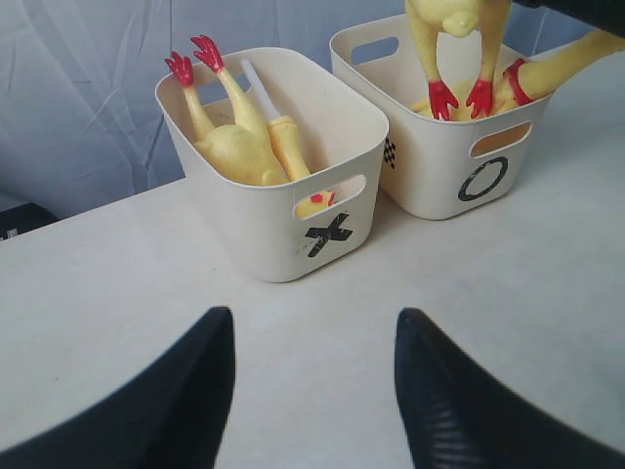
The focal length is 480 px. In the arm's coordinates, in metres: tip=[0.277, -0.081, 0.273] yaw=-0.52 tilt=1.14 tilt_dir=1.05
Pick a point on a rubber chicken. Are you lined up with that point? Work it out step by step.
Rubber chicken: at (456, 19)
Going straight down, the gripper lands: below the picture
Error right in the picture ≈ 0.118 m
Error up in the picture ≈ 0.334 m
Picture right, in the arm's axes = (cos(yaw), sin(yaw)) = (cos(-0.52), sin(-0.52)) = (0.868, -0.497)
Picture up, in the arm's axes = (-sin(yaw), cos(yaw)) = (0.497, 0.868)
Move = error right × picture right + error up × picture up = 0.118 × (0.868, -0.497) + 0.334 × (0.497, 0.868) = (0.268, 0.231) m
Goal = tip + move = (0.277, -0.081) + (0.268, 0.231) = (0.545, 0.150) m
Length of the move = √(0.268² + 0.231²) = 0.354 m
Lined up (within 0.02 m)? 0.354 ≥ 0.02, so no
